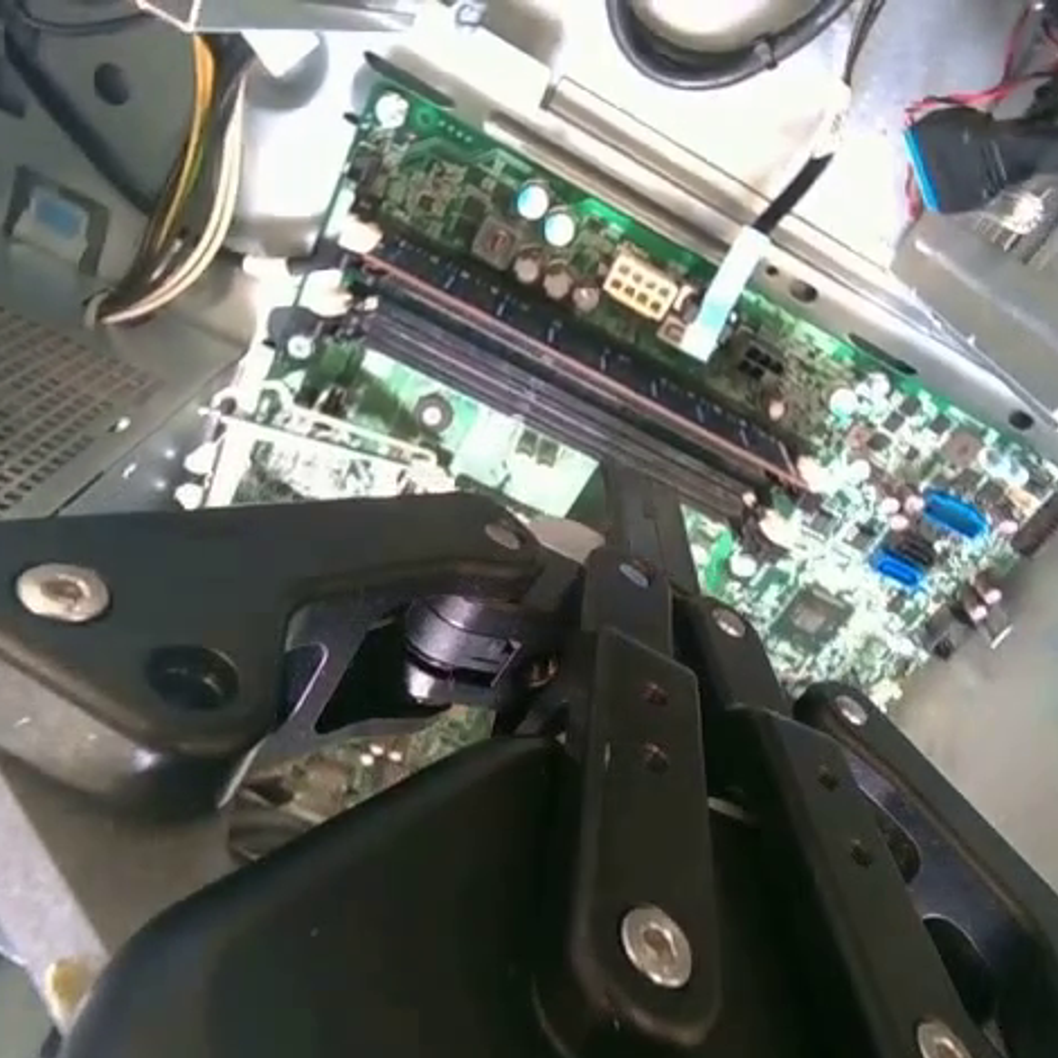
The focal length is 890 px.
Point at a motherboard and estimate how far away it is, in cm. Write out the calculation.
Position in the image: (566, 309)
Endpoints: (304, 286), (1036, 546)
Size in pixels = sqrt((1036 - 304)^2 + (546 - 286)^2) = 777 px
True size ≈ 23.9 cm
Distance from the camera = focal length * true size / size in pixels = 890 * 23.9 / 777 = 27.4 cm
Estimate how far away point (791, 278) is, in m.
0.263
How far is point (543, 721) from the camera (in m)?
0.098
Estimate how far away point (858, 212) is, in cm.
25.8
